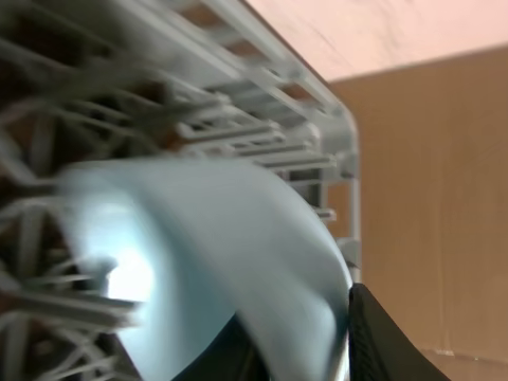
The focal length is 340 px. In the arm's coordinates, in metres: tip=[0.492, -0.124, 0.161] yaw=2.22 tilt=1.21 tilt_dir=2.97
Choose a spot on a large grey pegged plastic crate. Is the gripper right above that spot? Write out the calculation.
Large grey pegged plastic crate: at (80, 112)
Going straight down, the gripper lands at: (19, 296)
Gap right in the image: about 0.010 m
Gap up in the image: about 0.101 m
Image right, in the arm's axes = (cos(yaw), sin(yaw)) = (cos(2.22), sin(2.22)) = (-0.605, 0.797)
Image up, in the arm's axes = (-sin(yaw), cos(yaw)) = (-0.797, -0.605)
Move = gap right * image right + gap up * image up = 0.010 * (-0.605, 0.797) + 0.101 * (-0.797, -0.605) = (-0.087, -0.053) m
Goal = tip + move = (0.492, -0.124) + (-0.087, -0.053) = (0.405, -0.177) m
Distance to move = sqrt((-0.087)^2 + (-0.053)^2) = 0.102 m
Lined up (within 0.02 m)? 0.102 >= 0.02, so no
